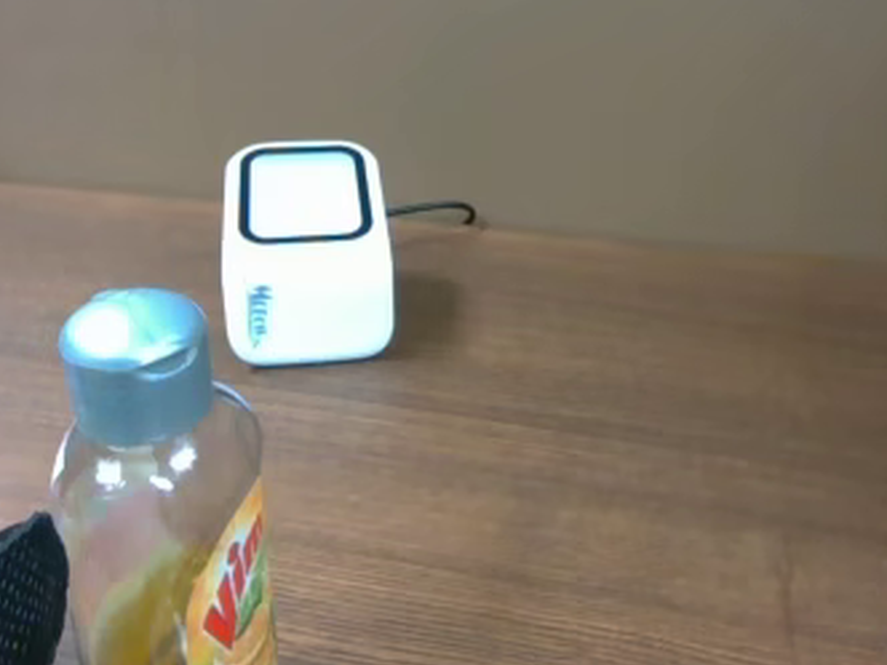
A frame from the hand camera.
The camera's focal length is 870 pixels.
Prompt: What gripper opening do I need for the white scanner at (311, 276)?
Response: about 8.8cm

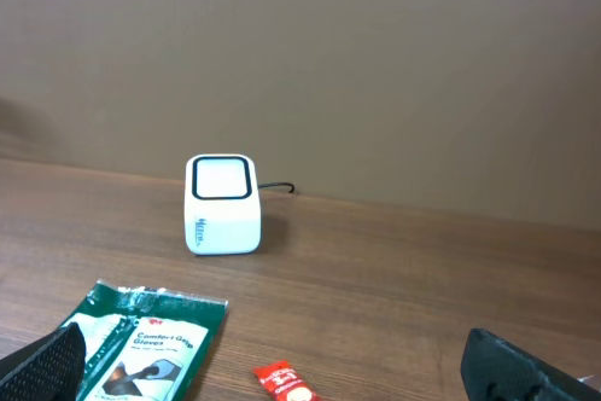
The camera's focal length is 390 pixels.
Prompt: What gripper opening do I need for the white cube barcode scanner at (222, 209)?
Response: about 8.5cm

